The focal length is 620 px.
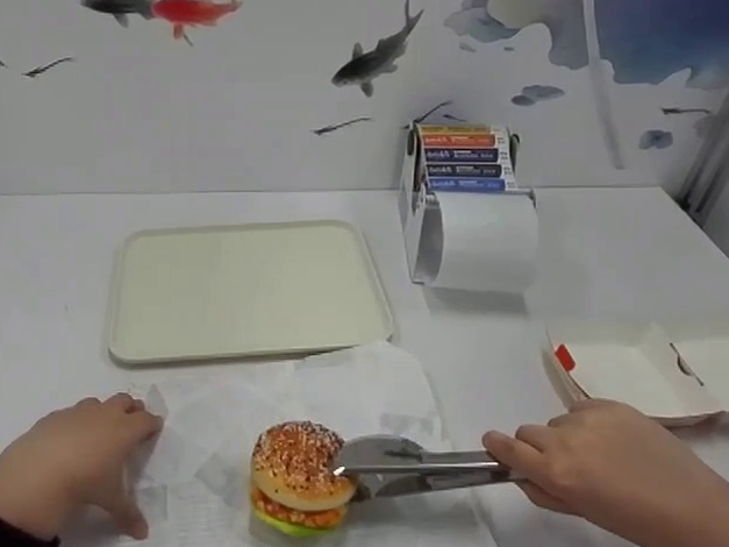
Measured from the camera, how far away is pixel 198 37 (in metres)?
0.726

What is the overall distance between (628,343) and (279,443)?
39.9cm

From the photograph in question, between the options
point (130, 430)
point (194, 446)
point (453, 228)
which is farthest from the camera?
point (453, 228)

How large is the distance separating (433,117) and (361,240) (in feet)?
0.652

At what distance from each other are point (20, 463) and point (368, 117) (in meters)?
0.608

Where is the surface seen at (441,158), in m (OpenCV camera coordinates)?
(0.089, -0.138, 0.757)

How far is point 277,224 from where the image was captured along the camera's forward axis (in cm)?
81.6

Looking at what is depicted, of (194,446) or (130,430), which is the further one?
(194,446)

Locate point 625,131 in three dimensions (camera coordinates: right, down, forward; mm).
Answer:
(350, -197, 914)

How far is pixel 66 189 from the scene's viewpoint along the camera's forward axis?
2.650ft

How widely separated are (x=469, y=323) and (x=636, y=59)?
415 millimetres

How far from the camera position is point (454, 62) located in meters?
0.810

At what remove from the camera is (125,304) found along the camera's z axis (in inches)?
26.09

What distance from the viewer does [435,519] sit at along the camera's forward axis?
1.755 ft

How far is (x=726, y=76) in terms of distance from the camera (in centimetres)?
87.6

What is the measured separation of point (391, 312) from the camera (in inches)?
28.00

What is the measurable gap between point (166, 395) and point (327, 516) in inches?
8.10

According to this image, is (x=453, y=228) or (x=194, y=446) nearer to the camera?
(x=194, y=446)

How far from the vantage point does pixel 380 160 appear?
87.6cm

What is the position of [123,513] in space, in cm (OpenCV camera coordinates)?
(-19.1, 19.1, 47.6)

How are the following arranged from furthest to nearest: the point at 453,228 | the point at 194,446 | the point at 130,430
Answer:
1. the point at 453,228
2. the point at 194,446
3. the point at 130,430

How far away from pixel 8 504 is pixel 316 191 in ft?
1.960
